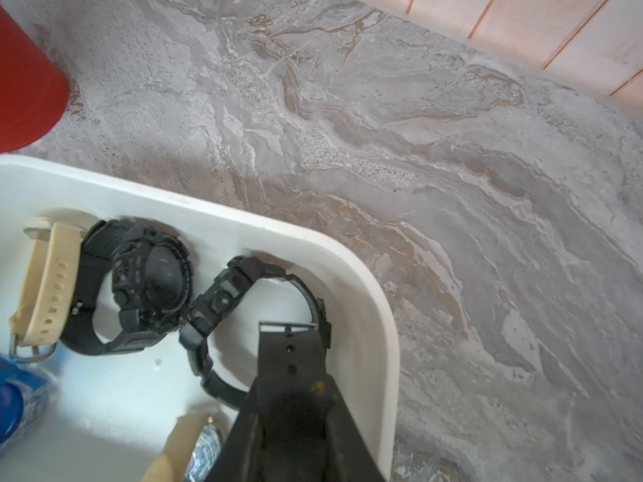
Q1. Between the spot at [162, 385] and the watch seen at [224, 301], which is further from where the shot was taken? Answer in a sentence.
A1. Given the watch seen at [224, 301] and the spot at [162, 385], the farther one from the lens is the spot at [162, 385].

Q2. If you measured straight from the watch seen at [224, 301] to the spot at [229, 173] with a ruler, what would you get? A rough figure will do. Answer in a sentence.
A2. Taking depth into account, the watch seen at [224, 301] and the spot at [229, 173] are 108mm apart.

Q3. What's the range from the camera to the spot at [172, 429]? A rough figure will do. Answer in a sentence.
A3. The picture puts the spot at [172, 429] at a depth of 154mm.

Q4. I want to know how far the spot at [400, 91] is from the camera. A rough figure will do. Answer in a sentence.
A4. From where the picture was taken, the spot at [400, 91] is about 246mm away.

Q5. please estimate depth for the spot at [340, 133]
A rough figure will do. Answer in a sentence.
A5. Along the camera's viewing axis, the spot at [340, 133] is 227mm out.

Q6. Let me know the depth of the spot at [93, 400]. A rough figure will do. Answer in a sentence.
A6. As far as I can tell, the spot at [93, 400] is 153mm from the camera.

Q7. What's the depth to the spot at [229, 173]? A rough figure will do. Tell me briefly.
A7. The spot at [229, 173] lies at roughly 206mm from the camera.

